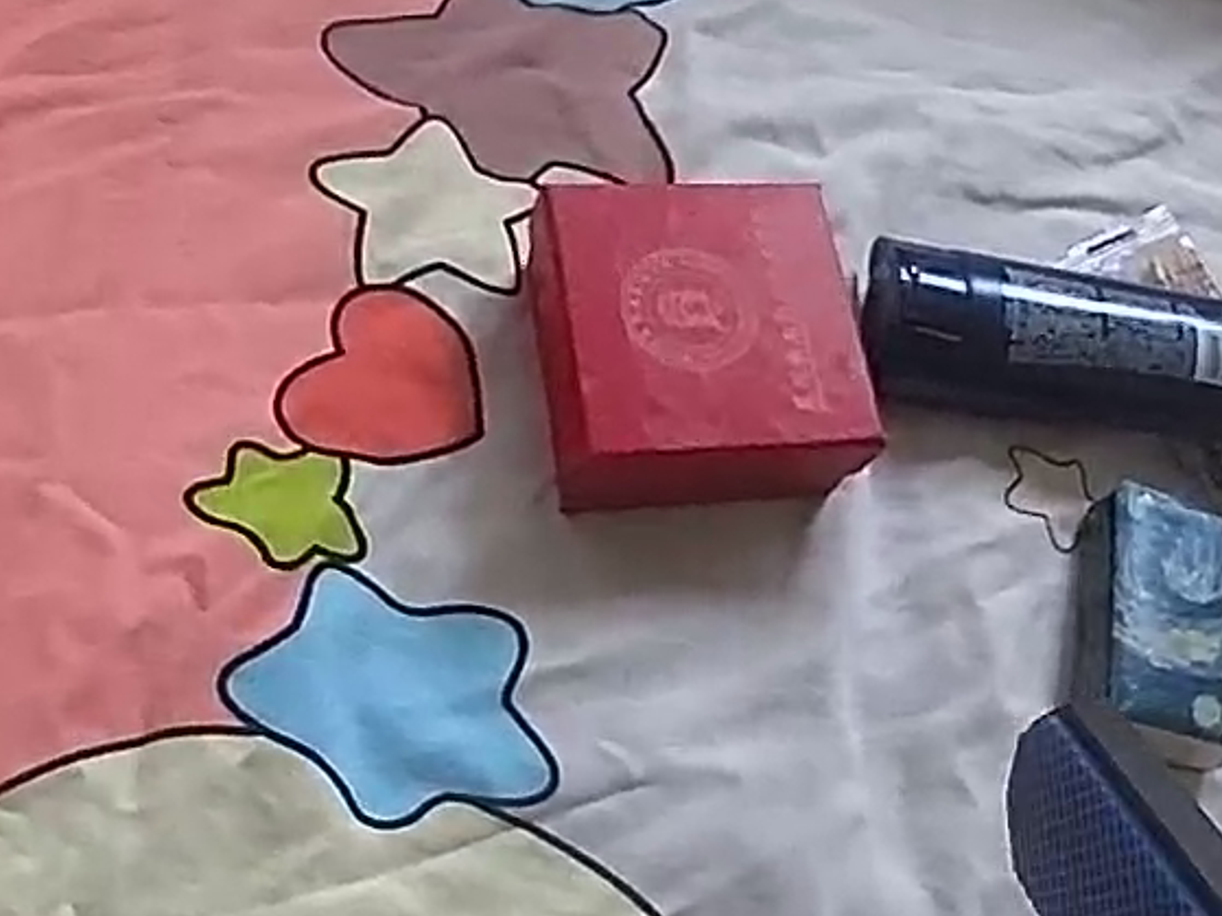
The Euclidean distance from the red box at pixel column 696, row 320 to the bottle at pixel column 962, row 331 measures 7.4cm.
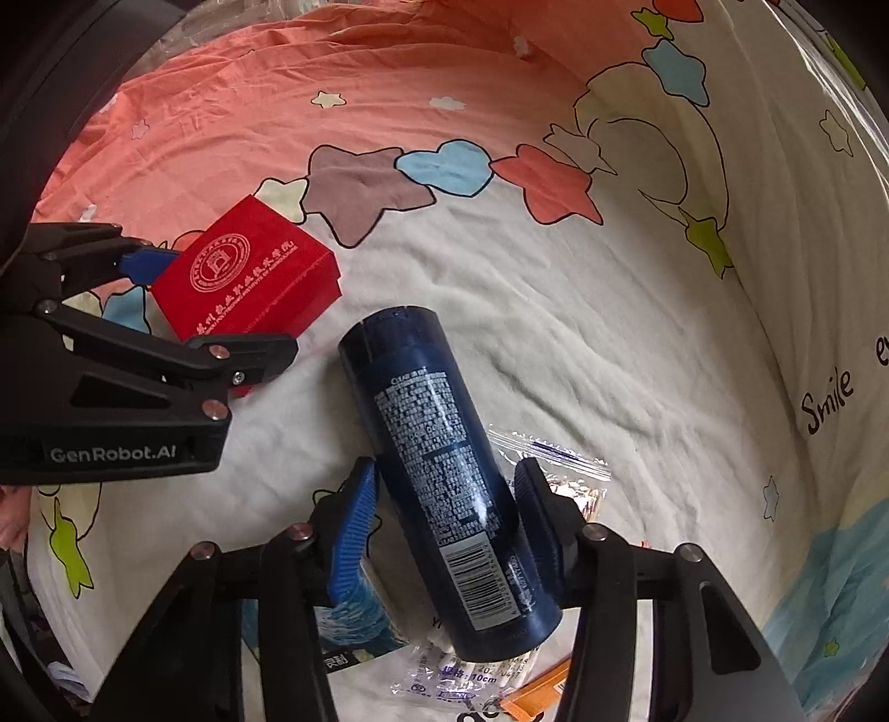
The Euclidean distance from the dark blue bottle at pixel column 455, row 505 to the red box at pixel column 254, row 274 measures 11.3cm.
